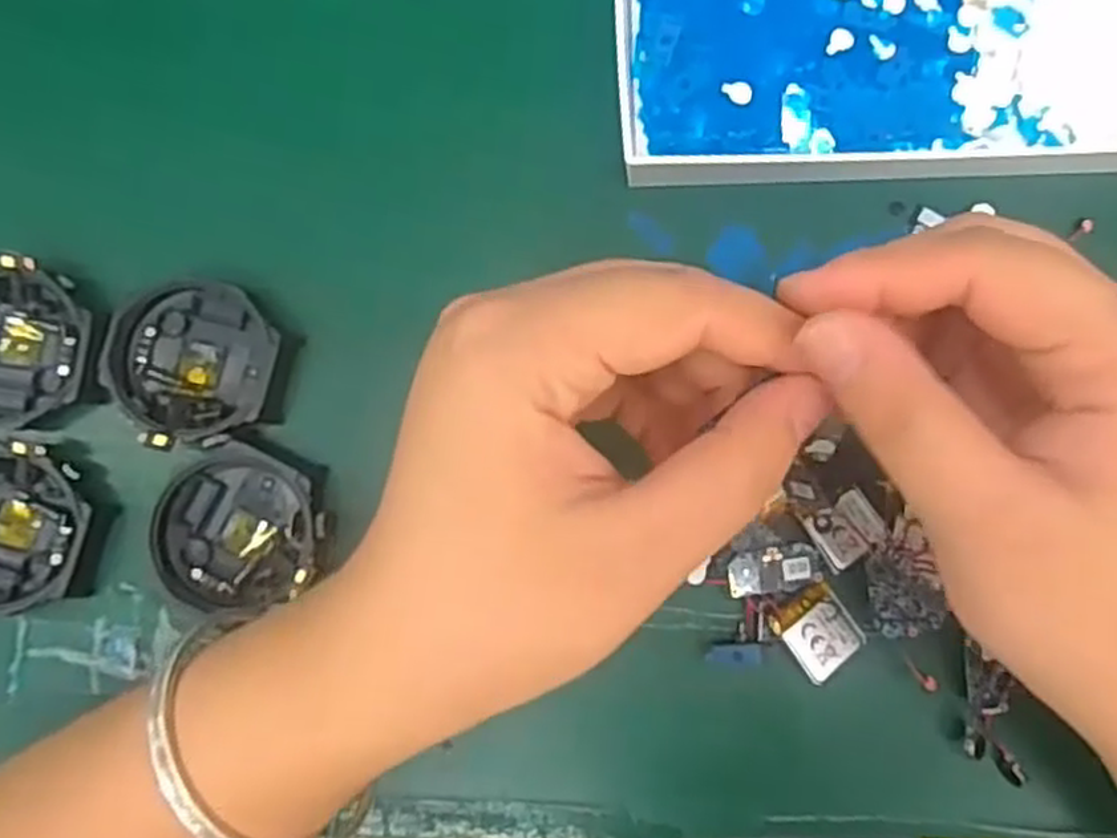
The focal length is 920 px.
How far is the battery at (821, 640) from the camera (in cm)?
27.1
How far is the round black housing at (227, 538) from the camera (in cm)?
27.7
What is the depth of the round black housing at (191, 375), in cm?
27.9
